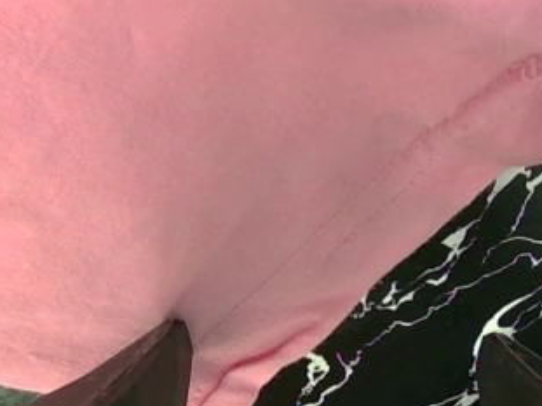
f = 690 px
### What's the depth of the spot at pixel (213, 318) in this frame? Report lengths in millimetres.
About 151 millimetres from the camera.

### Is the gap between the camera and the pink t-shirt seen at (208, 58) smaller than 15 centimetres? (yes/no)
Yes.

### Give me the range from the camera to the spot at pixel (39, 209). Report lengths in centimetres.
It's roughly 12.5 centimetres from the lens.

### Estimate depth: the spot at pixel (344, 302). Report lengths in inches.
The camera is 6.3 inches from the spot at pixel (344, 302).

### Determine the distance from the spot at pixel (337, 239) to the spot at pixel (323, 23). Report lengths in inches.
Close to 1.9 inches.

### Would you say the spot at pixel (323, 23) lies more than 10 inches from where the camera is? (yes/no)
No.

